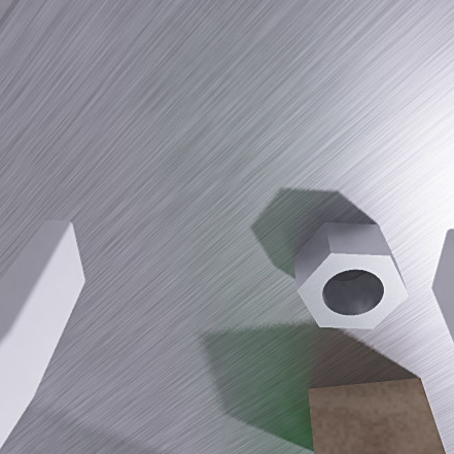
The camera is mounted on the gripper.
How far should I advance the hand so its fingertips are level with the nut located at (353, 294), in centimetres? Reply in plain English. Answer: Along where the gripper points, the separation between its tips and the nut located at (353, 294) is 6.7 centimetres.
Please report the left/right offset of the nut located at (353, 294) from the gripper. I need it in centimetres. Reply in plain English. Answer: To be in line with the nut located at (353, 294), the fingertips should slide 4.0 centimetres to the right.
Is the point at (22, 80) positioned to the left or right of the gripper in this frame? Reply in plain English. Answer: Aligning the TCP with the point at (22, 80) requires a shift to the left.
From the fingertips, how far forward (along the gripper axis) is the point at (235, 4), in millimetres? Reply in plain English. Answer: Projected onto the approach axis, the distance from the fingertips to the point at (235, 4) comes to 80 millimetres.
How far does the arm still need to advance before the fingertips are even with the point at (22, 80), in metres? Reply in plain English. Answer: For the fingertips to be even with the point at (22, 80), the arm must advance 0.078 metres.
